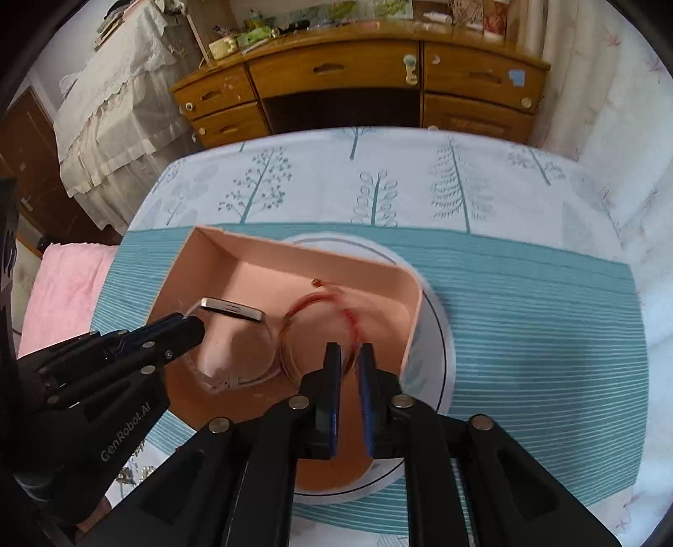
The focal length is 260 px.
**What depth does the camera see pixel (517, 383) at?**
It's roughly 139 millimetres from the lens.

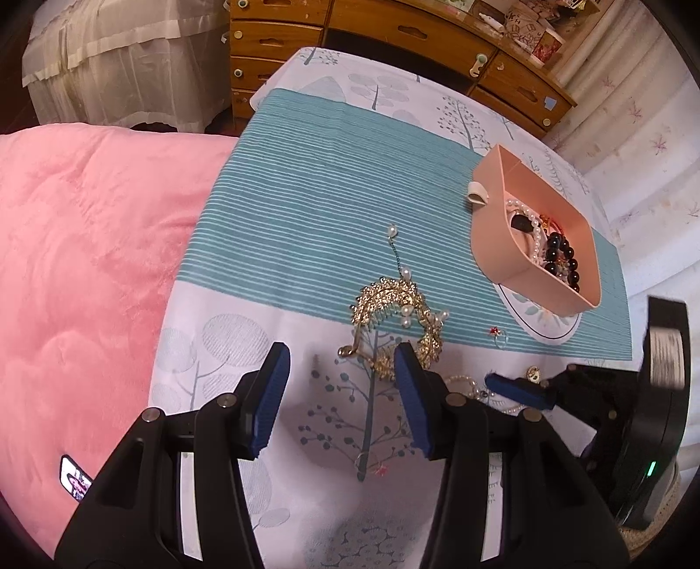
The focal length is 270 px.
**What depth does the camera see pixel (454, 233) at?**
It's roughly 223 millimetres from the lens.

